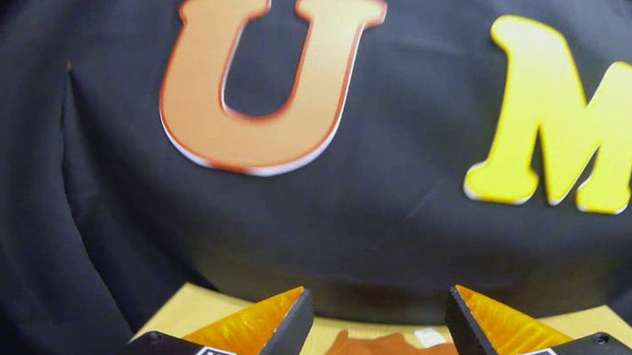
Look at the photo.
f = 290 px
Q1. distance from camera to the black cloth wall at (399, 243)?
A1. 387 mm.

Q2. I want to know how far the small white tag at (430, 336) is from the camera.
A2. 437 mm.

Q3. what is distance of the spot at (435, 252) to the camera
A3. 380 mm.

Q4. Work out how far the spot at (241, 131) is from the camera's viewpoint.
A4. 392 mm.

